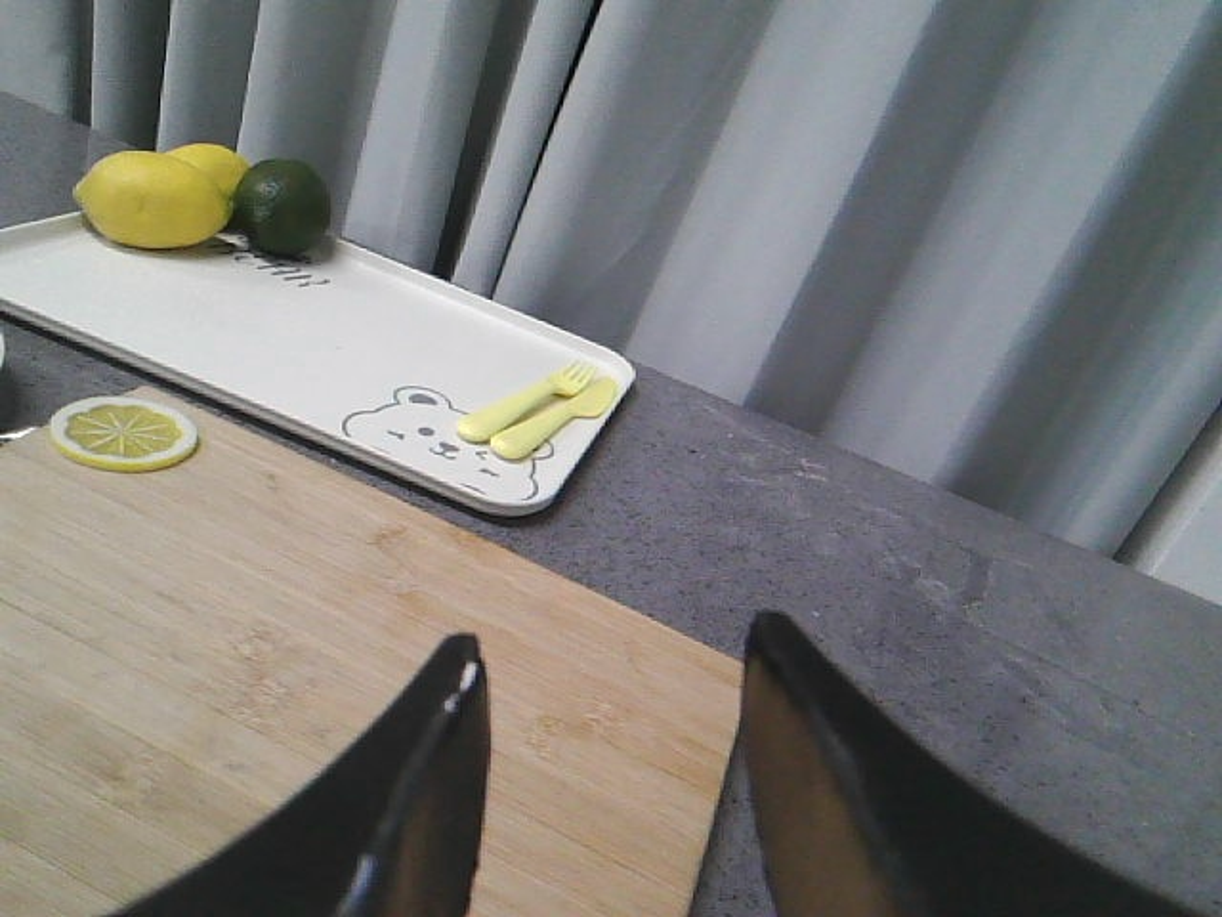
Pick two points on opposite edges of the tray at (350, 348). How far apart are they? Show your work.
Real size: about 36.9 cm
Opposite edges: (37, 222), (586, 447)
Size in pixels = sqrt((586 - 37)^2 + (447 - 222)^2) = 593 px
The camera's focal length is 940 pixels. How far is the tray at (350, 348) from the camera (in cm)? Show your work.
Depth = focal length * real size / size in pixels = 940 * 36.9 / 593 = 58.5 cm
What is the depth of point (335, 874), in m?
0.066
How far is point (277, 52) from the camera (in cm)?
75.0
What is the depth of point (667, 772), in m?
0.348
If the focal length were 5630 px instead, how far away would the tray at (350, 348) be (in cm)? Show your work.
Depth = focal length * real size / size in pixels = 5630 * 36.9 / 593 = 350.3 cm
